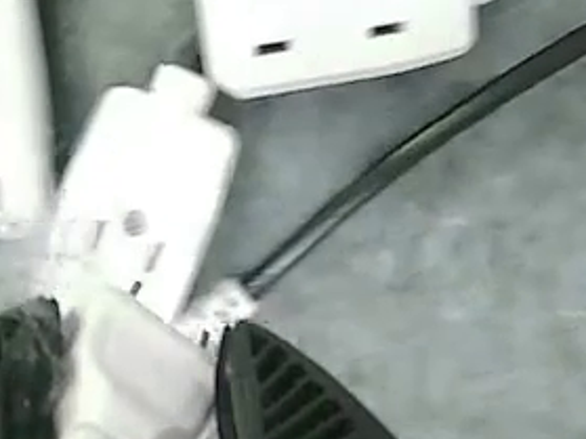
I'd like to know the distance between point column 521, row 116 and point column 528, row 219.
[A] 2 inches
[B] 1 inch
B
Hey, which is nearer the camera, point column 250, row 416 or point column 521, row 116?
[A] point column 250, row 416
[B] point column 521, row 116
A
Please report the distance between the lens and point column 356, row 169.
[A] 5 inches
[B] 8 inches
B
distance camera point column 528, row 219
[A] 14 inches
[B] 42 inches
[C] 8 inches
[D] 25 inches
C
